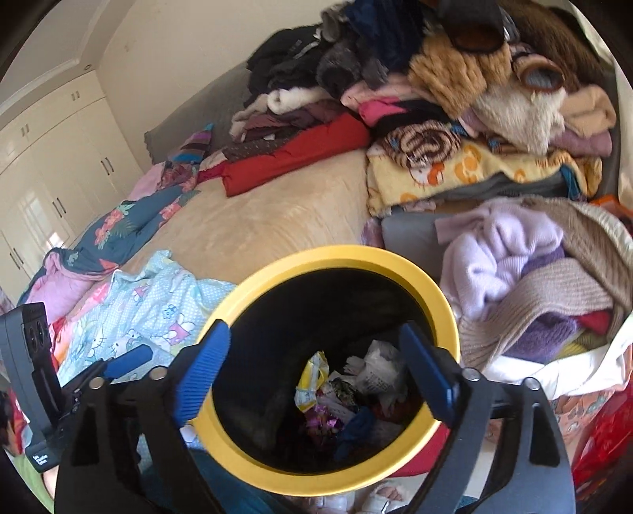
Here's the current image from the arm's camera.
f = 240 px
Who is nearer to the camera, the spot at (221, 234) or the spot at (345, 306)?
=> spot at (345, 306)
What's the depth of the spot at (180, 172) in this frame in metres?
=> 1.191
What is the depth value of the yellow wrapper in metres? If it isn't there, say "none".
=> 0.378
